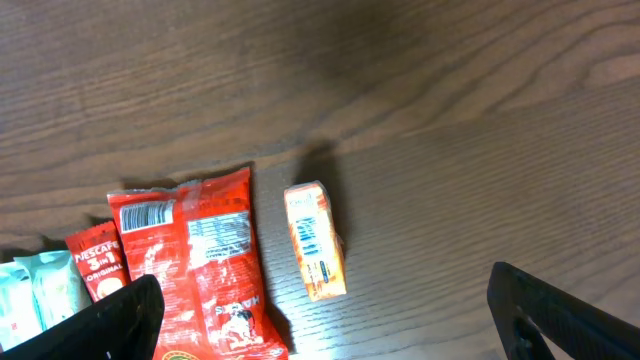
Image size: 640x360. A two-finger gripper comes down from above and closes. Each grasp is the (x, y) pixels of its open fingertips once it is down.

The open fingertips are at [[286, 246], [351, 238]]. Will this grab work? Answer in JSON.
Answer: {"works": true}

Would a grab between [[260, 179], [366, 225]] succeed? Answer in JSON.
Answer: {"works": true}

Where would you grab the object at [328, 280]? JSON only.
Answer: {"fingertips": [[282, 241], [350, 227]]}

